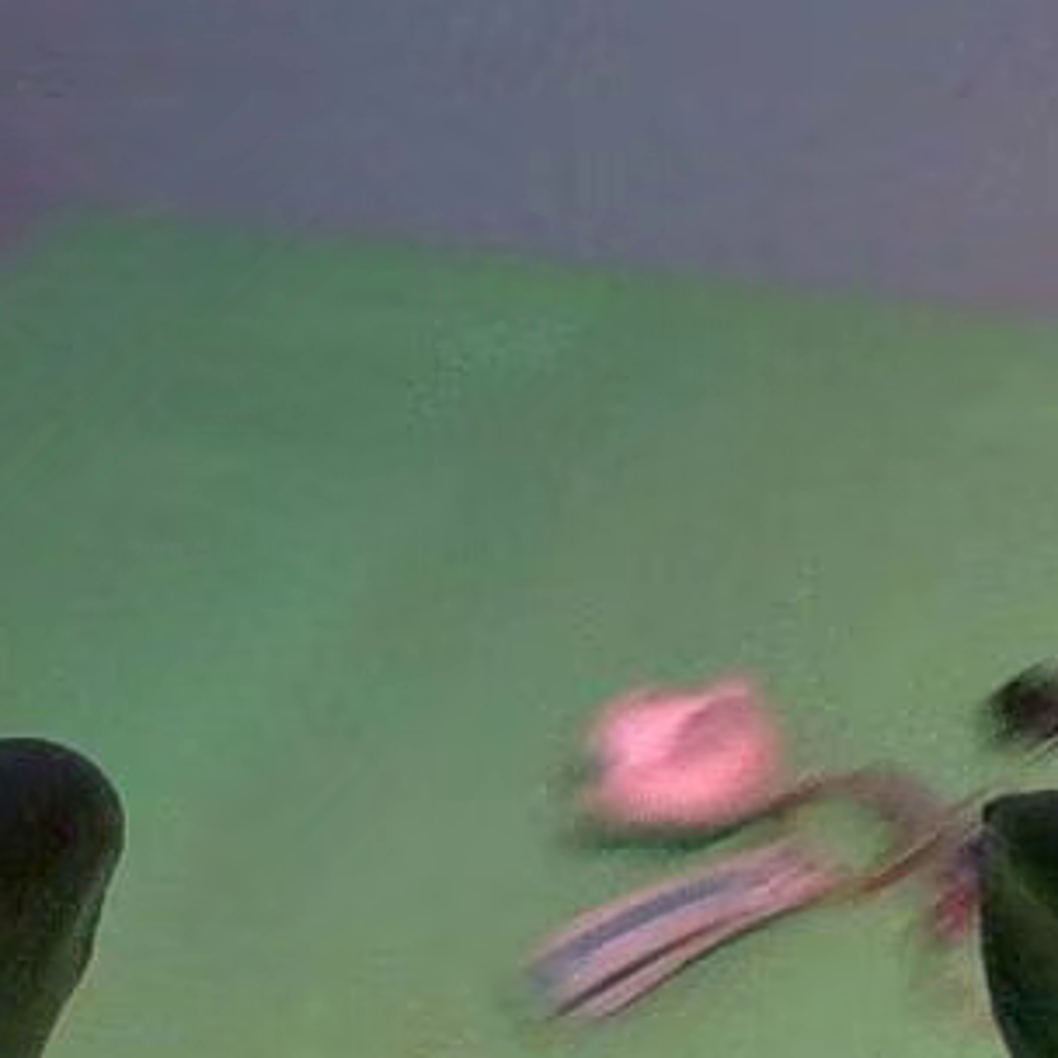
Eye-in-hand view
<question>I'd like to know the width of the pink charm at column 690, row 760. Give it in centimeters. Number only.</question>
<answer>3.8</answer>
